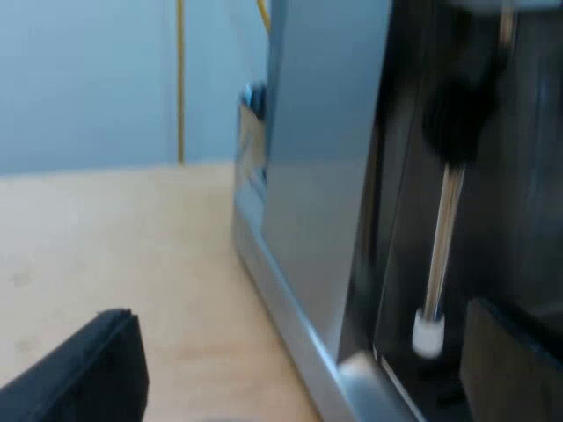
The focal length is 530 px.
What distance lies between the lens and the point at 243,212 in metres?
0.375

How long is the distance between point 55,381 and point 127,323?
2.4 cm

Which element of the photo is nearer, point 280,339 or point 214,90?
point 280,339

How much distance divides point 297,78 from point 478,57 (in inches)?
4.46

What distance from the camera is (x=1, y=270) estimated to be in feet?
1.234

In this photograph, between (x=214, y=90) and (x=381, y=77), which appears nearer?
(x=381, y=77)

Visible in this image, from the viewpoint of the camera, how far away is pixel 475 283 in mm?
266

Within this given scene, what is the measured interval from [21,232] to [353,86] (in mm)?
309

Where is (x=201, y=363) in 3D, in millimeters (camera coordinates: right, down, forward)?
(-53, 85, 325)

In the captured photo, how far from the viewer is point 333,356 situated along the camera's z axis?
0.863ft

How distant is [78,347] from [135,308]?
10.73 inches

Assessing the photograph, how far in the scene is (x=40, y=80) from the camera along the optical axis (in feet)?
2.894

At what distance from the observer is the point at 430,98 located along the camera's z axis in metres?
0.186

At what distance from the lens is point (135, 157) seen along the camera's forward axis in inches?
39.93

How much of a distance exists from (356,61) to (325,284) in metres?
0.107

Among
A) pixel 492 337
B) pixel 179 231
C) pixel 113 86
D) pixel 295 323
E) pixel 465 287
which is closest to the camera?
pixel 492 337

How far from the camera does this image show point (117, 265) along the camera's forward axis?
393 mm

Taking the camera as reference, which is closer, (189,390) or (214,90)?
(189,390)

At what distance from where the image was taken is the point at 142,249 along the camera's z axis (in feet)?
1.348

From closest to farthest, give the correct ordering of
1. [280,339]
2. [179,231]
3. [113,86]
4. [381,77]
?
[381,77]
[280,339]
[179,231]
[113,86]

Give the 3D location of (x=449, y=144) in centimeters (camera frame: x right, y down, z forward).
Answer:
(5.6, -2.8, 18.8)

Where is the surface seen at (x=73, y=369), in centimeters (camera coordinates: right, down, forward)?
(-3.5, 2.4, 8.8)

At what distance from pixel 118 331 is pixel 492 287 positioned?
219 millimetres
